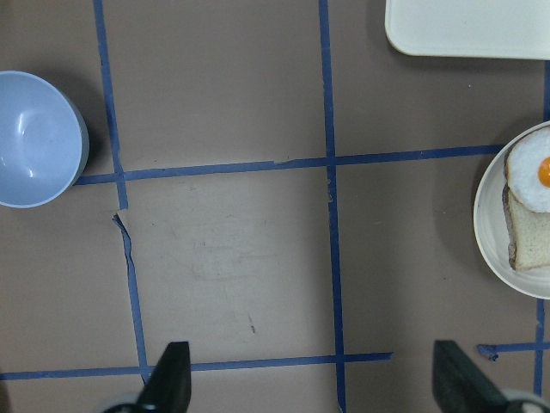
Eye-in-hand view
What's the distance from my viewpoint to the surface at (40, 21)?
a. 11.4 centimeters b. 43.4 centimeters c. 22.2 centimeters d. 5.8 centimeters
b.
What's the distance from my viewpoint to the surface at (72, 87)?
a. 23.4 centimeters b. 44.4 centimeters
b.
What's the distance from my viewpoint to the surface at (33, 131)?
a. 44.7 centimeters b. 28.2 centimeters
a.
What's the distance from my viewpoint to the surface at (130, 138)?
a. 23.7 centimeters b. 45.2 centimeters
b.
